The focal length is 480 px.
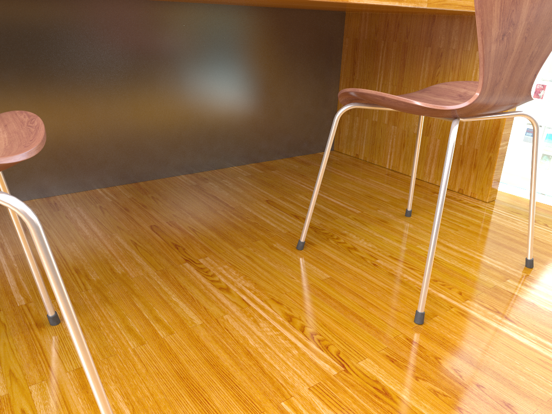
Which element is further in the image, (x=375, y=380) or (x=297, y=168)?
(x=297, y=168)

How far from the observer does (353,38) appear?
73.0 inches

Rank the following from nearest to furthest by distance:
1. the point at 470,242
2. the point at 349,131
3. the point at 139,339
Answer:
the point at 139,339, the point at 470,242, the point at 349,131

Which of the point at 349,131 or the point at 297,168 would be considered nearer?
the point at 297,168

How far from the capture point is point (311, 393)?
0.72m

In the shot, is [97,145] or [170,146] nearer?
[97,145]

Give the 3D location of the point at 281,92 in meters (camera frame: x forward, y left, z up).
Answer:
(1.80, -0.02, 0.43)

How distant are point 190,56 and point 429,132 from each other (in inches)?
33.4

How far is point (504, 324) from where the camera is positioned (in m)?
0.91

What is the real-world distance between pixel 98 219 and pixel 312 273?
2.02 ft

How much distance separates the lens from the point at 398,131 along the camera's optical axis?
1.77m

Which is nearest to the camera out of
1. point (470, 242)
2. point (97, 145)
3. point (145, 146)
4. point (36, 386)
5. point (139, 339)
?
point (36, 386)

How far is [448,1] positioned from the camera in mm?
1111

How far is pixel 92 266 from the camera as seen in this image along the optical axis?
1054mm

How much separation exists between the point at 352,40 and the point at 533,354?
4.54 feet

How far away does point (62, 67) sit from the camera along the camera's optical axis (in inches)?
52.5

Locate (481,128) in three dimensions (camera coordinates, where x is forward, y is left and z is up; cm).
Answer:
(150, -64, 25)

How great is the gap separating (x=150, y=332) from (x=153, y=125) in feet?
2.87

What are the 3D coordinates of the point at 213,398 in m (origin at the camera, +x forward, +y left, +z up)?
(0.70, 0.09, -0.28)

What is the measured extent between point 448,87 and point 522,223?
0.50 m

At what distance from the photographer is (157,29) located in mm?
1456

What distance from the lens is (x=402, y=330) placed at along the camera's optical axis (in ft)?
2.89

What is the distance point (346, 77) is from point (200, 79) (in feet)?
2.10
